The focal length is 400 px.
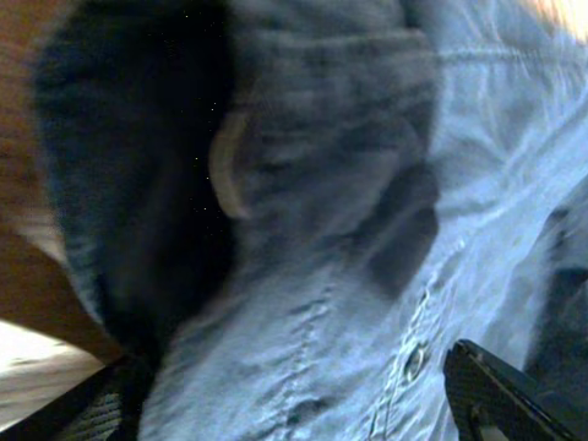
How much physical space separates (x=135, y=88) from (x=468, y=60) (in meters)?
0.111

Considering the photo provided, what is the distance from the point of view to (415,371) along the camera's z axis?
159 millimetres

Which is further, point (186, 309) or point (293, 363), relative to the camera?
point (293, 363)

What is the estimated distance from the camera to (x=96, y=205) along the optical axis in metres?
0.075

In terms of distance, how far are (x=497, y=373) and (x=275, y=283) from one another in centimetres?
5.2

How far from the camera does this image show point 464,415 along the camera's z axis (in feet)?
0.291

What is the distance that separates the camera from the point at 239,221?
0.303 feet

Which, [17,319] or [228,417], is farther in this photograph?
[228,417]

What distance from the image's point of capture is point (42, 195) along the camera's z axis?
0.222 ft

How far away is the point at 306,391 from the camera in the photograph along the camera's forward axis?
117mm

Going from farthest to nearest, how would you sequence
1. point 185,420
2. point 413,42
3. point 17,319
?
point 413,42, point 185,420, point 17,319

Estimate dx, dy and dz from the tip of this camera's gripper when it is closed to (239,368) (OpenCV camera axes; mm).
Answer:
(-15, 3, 3)

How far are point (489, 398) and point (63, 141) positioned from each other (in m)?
0.092

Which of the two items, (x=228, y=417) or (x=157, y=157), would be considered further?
(x=228, y=417)

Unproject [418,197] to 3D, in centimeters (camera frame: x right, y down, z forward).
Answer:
(4.1, -0.7, 12.9)

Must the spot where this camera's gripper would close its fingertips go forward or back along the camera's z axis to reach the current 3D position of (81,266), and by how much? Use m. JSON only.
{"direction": "back", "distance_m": 0.018}

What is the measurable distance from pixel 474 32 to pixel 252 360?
0.127 metres

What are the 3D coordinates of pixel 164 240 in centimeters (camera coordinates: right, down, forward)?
(-2.7, 0.4, 8.4)

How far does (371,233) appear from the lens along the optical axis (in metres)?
0.119

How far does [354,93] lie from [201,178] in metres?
0.048

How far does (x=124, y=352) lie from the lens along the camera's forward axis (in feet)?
0.287

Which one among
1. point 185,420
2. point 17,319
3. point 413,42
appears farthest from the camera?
point 413,42

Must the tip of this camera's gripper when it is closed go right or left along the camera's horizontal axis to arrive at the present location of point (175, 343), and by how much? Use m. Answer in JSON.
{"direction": "left", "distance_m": 0.027}

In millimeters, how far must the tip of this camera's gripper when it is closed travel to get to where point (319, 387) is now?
31

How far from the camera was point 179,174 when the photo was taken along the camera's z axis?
0.269ft

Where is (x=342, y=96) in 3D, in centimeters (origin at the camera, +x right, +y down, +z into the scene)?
(1.3, -3.2, 10.3)
